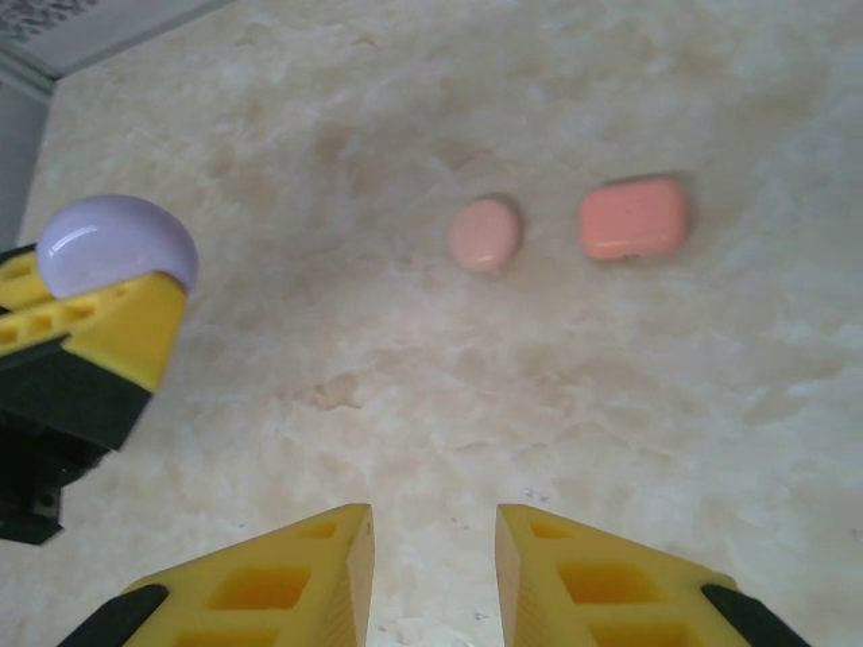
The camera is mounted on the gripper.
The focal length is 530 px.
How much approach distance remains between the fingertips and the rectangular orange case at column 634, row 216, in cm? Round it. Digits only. 23
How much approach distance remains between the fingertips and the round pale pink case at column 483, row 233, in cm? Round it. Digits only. 27
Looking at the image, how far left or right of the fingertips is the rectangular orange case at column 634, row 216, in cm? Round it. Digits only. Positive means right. 12
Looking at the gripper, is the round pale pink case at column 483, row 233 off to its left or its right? right
